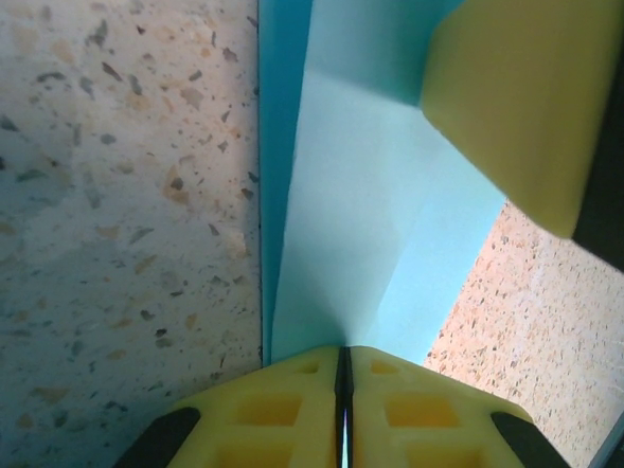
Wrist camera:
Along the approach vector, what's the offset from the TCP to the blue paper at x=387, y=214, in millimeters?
approximately 12 mm
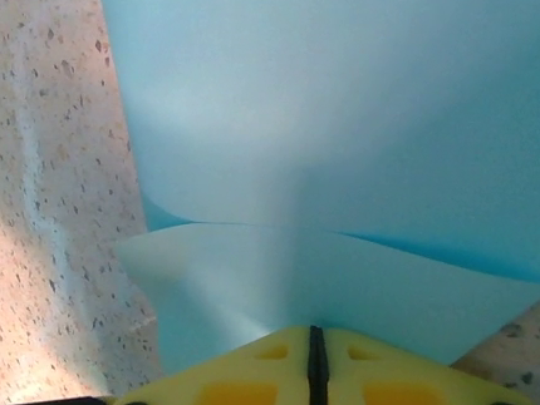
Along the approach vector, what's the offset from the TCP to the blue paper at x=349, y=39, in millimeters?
approximately 8 mm
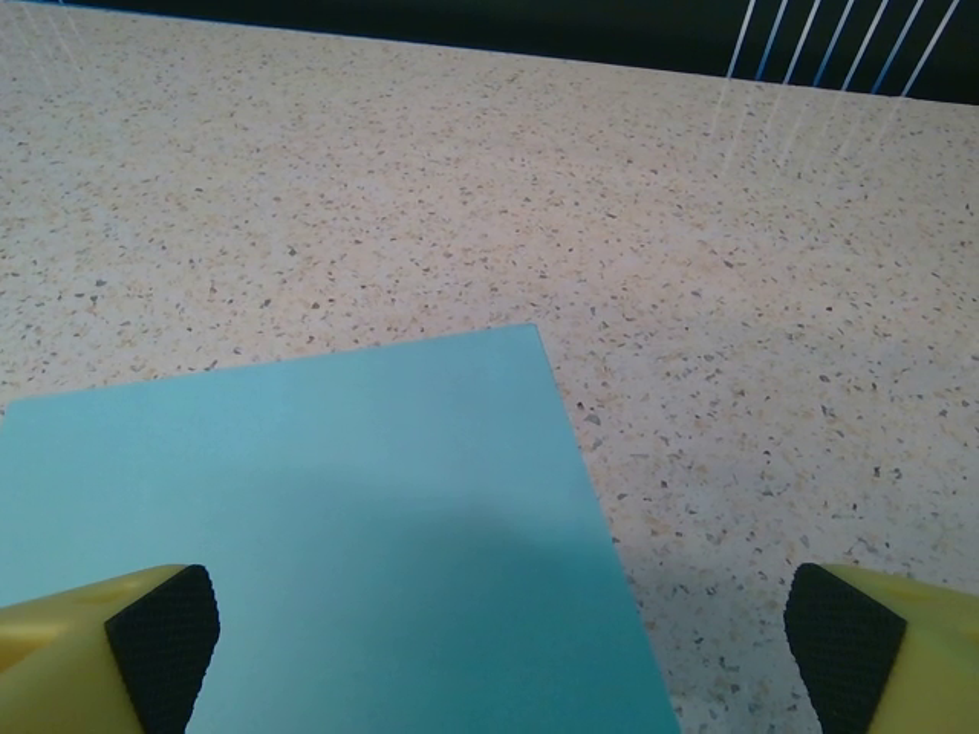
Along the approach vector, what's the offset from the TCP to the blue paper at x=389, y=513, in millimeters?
approximately 79 mm
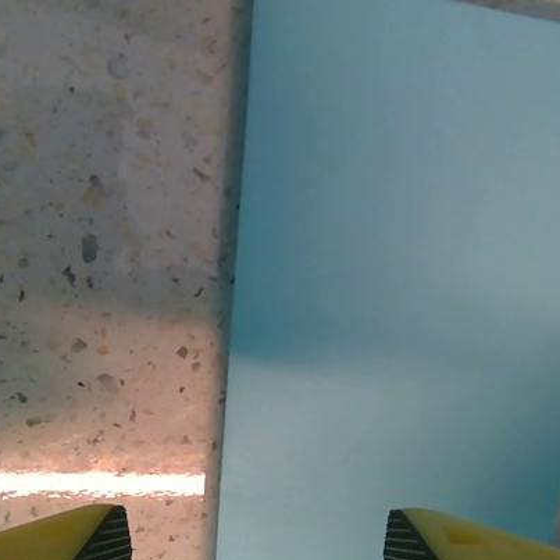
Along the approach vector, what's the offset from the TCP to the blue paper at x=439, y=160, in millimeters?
approximately 64 mm
